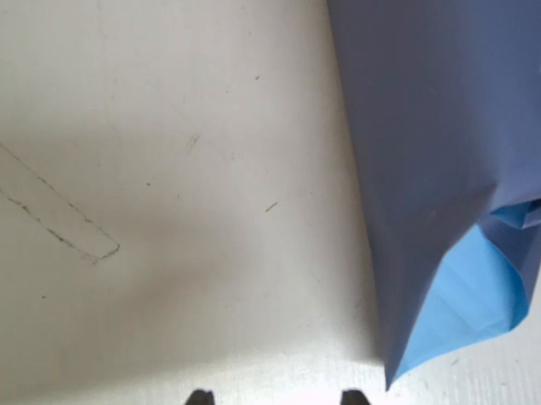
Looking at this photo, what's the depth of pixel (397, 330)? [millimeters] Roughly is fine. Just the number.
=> 145
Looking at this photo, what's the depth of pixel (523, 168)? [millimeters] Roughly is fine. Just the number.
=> 95
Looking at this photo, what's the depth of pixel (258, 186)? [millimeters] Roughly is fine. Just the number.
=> 157
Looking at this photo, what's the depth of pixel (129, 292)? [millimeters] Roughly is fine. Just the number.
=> 143
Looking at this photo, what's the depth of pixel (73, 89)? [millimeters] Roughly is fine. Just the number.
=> 145
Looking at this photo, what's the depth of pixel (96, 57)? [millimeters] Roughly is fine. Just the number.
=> 148
